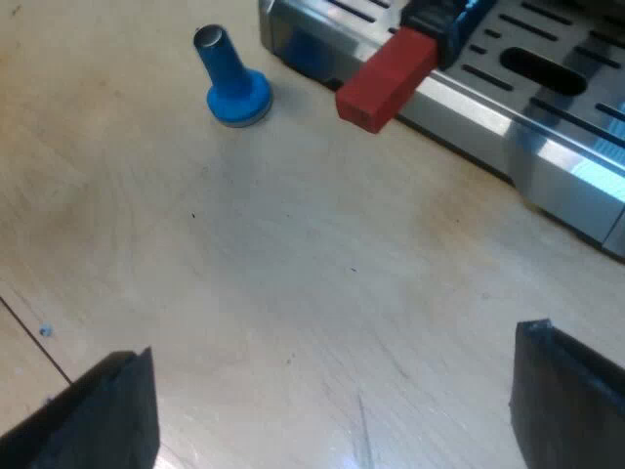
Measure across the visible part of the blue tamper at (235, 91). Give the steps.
Real size ≈ 7.3 cm
Edges: (193, 43), (259, 118)
Apparent size = √((259 - 193)² + (118 - 43)²) = 100 px
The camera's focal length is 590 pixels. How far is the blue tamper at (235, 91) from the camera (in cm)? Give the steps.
Distance = focal length · real size / apparent size = 590 · 7.3 / 100 = 43.1 cm
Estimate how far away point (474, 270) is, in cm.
37.6
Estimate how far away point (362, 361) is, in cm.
36.5
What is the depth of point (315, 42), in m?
0.427
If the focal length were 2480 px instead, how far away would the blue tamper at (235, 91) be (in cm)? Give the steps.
Distance = focal length · real size / apparent size = 2480 · 7.3 / 100 = 181.0 cm
